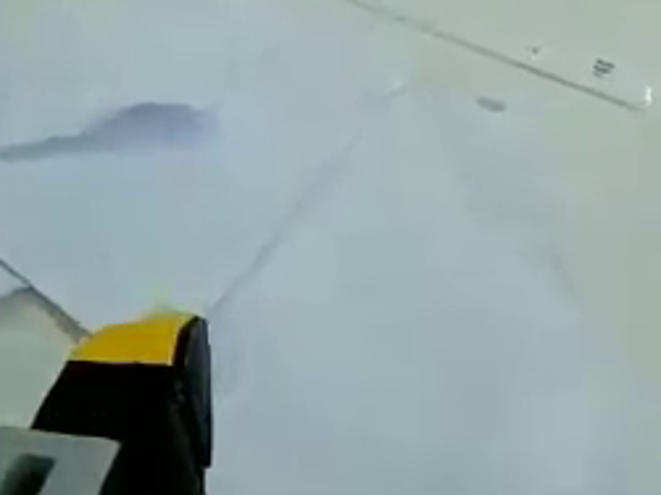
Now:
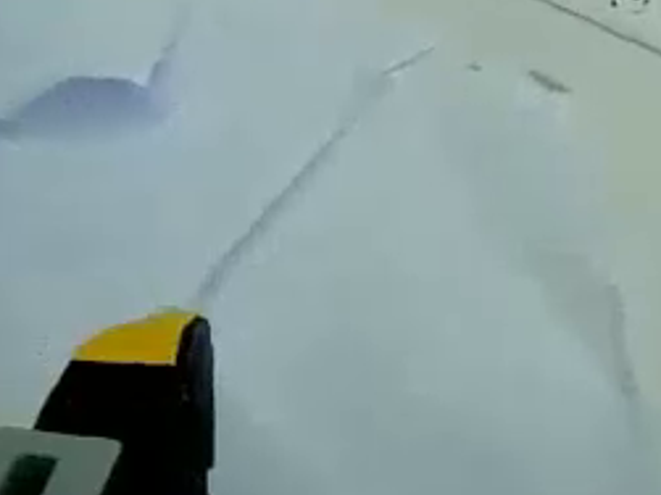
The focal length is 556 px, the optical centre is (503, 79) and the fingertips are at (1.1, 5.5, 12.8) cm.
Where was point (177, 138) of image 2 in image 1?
[199, 163]
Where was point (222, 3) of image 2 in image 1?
[228, 54]
